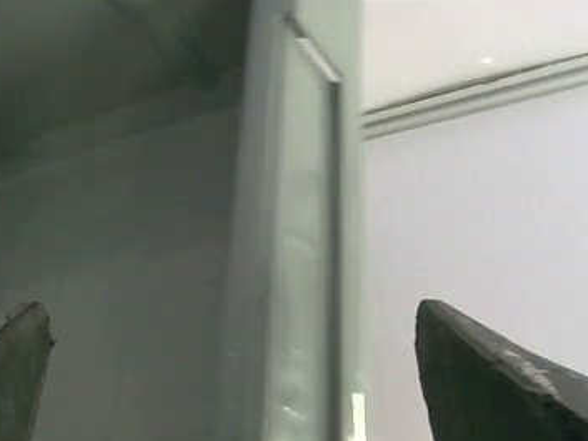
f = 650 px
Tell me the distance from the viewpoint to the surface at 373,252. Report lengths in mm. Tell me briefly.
Depth: 982 millimeters.

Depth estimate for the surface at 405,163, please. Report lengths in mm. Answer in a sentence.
Its depth is about 969 millimeters.

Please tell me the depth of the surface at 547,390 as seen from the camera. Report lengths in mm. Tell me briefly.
Approximately 93 millimeters.

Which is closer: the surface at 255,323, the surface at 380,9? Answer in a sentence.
It looks like the surface at 255,323 is nearer.

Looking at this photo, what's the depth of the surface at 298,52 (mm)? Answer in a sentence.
The camera is 223 millimeters from the surface at 298,52.

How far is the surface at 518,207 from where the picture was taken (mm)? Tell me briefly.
Maybe 904 millimeters.

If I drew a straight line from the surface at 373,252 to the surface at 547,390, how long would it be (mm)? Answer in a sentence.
They're about 894 millimeters apart.

